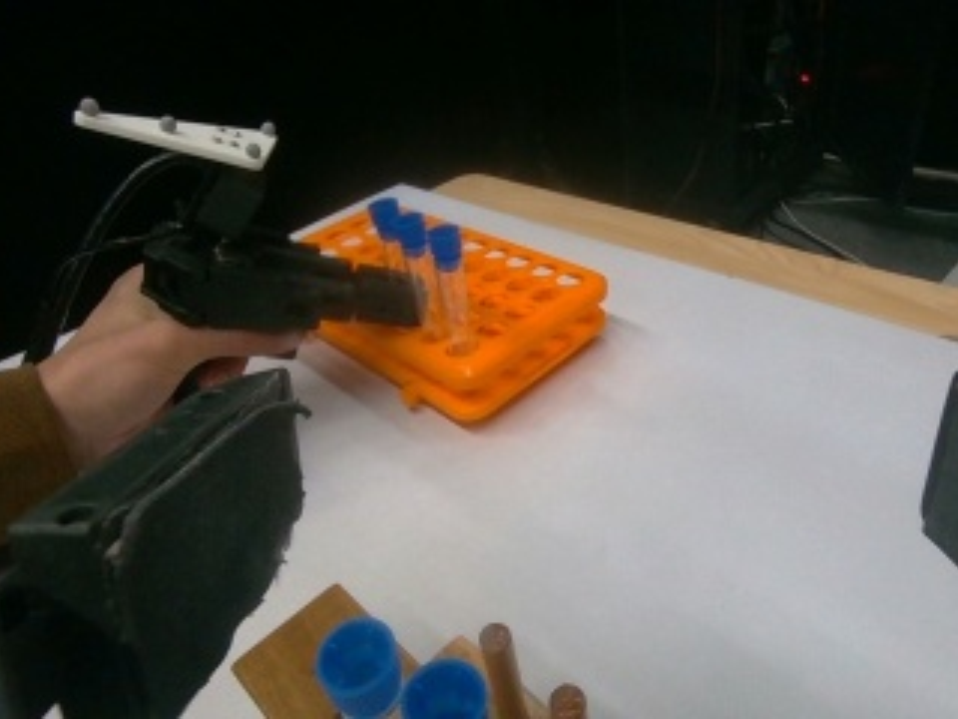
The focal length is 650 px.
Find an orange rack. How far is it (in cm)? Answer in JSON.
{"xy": [537, 295], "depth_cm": 39.6}
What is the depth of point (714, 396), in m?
0.370
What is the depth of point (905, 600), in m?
0.258
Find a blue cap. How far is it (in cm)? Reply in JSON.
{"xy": [357, 657], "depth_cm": 13.3}
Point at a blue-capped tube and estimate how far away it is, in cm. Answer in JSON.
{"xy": [444, 232], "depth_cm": 31.3}
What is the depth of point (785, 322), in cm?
42.0
